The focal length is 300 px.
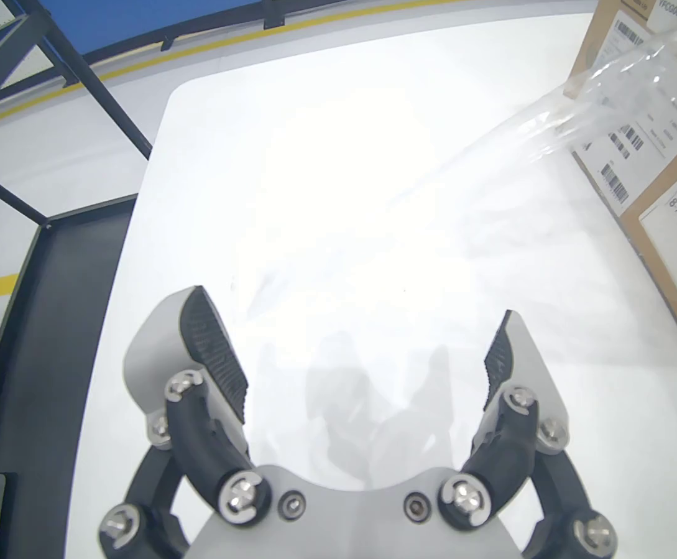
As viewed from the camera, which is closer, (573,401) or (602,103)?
(573,401)

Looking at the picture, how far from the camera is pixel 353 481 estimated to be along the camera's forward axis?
0.162 meters

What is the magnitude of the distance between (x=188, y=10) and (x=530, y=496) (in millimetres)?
2594

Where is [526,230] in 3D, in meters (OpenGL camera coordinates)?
(0.142, 0.037, -0.219)

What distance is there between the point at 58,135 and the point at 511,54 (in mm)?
2283

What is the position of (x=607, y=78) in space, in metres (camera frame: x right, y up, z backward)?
(0.187, 0.142, -0.189)

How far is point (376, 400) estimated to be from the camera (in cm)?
18.2

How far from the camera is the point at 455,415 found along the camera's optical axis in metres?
0.170

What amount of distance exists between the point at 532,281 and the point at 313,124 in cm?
25.9

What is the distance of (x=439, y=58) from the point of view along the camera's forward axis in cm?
34.2

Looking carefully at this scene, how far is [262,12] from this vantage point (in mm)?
1845

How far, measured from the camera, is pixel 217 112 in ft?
1.170

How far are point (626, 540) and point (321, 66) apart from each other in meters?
0.494

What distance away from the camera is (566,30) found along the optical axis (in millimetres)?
337

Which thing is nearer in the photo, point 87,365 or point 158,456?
point 158,456

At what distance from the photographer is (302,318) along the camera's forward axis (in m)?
0.217

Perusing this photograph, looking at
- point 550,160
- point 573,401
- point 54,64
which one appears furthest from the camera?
point 54,64
